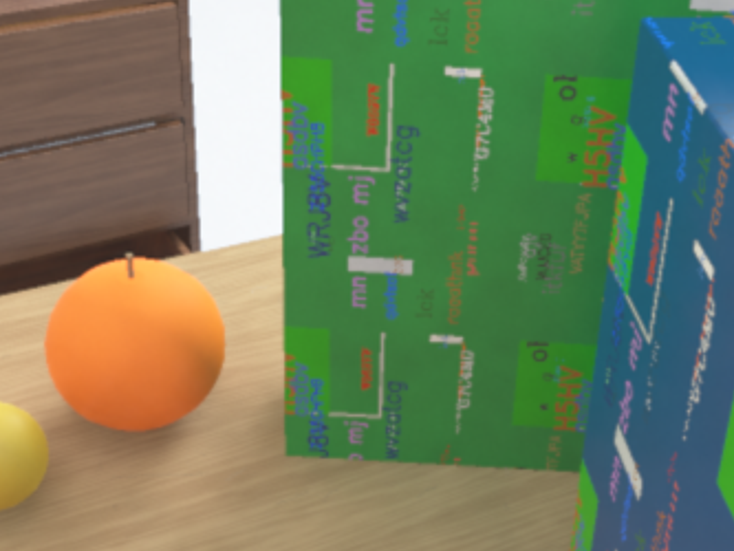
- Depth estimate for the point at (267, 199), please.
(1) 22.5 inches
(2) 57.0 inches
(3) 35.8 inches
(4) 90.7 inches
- (4) 90.7 inches
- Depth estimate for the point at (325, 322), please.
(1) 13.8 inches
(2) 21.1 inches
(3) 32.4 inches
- (2) 21.1 inches
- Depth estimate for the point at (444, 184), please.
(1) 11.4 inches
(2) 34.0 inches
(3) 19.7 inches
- (3) 19.7 inches
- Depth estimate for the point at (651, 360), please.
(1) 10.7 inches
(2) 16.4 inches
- (2) 16.4 inches
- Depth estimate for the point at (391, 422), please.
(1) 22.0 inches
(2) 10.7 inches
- (1) 22.0 inches
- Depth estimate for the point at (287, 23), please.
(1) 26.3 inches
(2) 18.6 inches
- (2) 18.6 inches
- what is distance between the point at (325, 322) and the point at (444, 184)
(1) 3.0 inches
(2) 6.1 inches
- (1) 3.0 inches
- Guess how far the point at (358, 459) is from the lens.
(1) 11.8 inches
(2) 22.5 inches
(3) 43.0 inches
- (2) 22.5 inches
